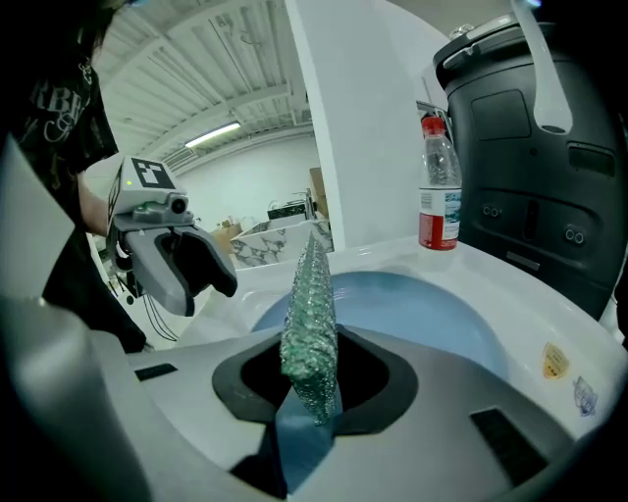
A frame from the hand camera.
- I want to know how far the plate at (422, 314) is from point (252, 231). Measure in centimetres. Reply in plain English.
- A straight line from the plate at (422, 314) to point (252, 231) would be 88.8 cm long.
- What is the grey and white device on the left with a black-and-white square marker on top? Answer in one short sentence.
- It is another gripper with a camera on it.
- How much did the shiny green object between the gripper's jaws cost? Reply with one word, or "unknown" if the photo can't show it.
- Unknown
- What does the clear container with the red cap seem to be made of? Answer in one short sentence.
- It seems to be made of clear plastic.
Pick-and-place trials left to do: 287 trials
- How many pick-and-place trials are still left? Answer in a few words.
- 287 trials
